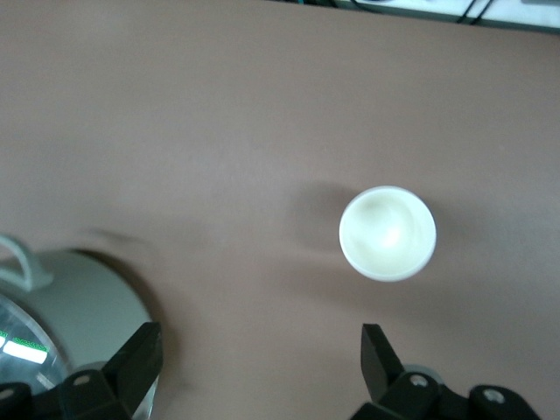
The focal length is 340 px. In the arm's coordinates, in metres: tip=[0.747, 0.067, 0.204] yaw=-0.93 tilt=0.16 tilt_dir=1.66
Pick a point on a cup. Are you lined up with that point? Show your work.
Cup: pixel (388, 225)
Spot straight below the gripper: (299, 268)
Error right in the image ~ 0.093 m
Error up in the image ~ 0.048 m
Image right, in the arm's axes = (cos(yaw), sin(yaw)) = (cos(-0.93), sin(-0.93)) = (0.598, -0.802)
Image up, in the arm's axes = (-sin(yaw), cos(yaw)) = (0.802, 0.598)
Move = error right * image right + error up * image up = 0.093 * (0.598, -0.802) + 0.048 * (0.802, 0.598) = (0.094, -0.046) m
Target = tip + move = (0.747, 0.067) + (0.094, -0.046) = (0.841, 0.021) m
Distance to move = sqrt(0.094**2 + (-0.046)**2) = 0.105 m
Lined up (within 0.02 m)? 0.105 >= 0.02, so no
